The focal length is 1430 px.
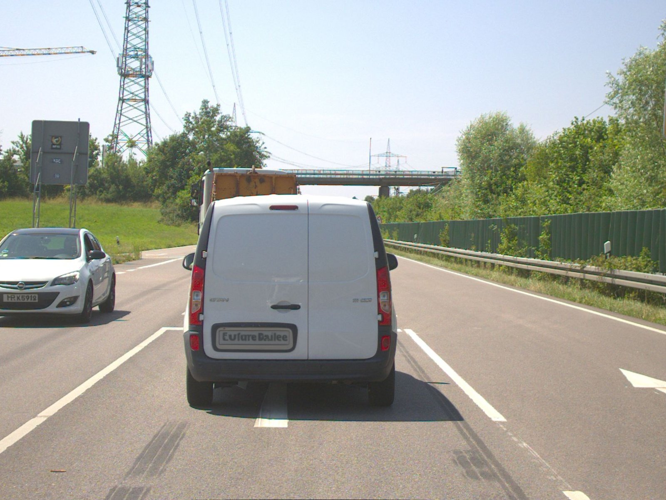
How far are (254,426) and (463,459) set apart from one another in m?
2.09

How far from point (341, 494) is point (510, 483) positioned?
3.80 feet

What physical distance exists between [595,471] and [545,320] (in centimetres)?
1485

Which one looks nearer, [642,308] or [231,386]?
[231,386]

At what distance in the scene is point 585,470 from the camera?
9.07 metres

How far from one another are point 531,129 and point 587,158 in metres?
26.0

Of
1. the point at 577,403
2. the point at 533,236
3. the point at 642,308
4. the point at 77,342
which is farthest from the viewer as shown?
the point at 533,236

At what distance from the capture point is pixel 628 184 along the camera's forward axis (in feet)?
125

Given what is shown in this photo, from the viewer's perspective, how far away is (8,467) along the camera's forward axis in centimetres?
895

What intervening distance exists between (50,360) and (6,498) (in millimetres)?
8017

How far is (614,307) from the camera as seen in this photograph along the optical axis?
27802 millimetres

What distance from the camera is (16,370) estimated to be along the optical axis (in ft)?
49.4

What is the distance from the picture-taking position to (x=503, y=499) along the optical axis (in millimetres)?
8036

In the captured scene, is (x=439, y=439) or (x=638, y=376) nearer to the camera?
(x=439, y=439)

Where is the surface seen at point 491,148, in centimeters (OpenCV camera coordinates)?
(798, -508, 7180)

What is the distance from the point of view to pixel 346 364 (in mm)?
11352

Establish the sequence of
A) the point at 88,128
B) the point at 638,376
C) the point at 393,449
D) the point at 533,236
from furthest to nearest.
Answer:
the point at 88,128 → the point at 533,236 → the point at 638,376 → the point at 393,449

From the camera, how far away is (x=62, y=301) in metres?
22.4

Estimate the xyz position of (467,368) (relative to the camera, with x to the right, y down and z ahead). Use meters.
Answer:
(1.46, 1.28, 15.51)

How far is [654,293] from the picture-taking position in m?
27.6

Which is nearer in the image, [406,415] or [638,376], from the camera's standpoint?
[406,415]

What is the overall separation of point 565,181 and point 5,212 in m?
20.5

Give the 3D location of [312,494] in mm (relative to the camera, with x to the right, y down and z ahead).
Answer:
(-118, 1379, 8105)
